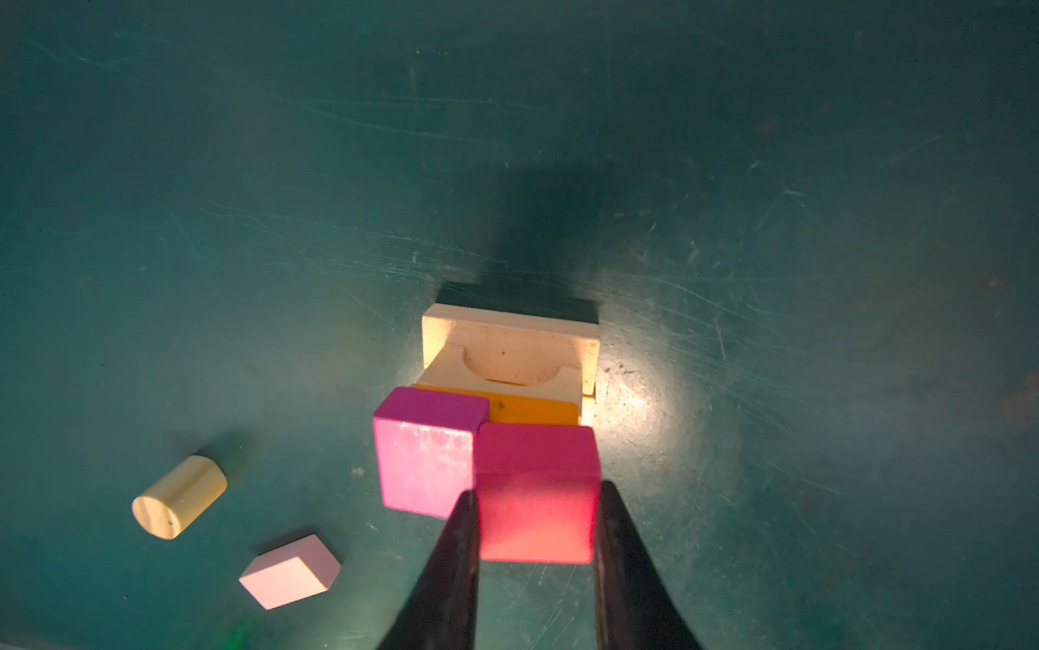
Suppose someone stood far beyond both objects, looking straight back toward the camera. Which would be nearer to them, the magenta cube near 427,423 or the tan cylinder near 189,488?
the tan cylinder
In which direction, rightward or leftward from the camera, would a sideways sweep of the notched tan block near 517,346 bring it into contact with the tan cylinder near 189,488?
leftward
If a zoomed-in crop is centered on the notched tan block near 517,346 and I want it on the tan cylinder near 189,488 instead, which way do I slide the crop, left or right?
left
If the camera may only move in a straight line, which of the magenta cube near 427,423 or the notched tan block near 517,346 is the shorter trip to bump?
the magenta cube
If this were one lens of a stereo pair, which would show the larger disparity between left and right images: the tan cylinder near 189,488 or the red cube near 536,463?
the red cube
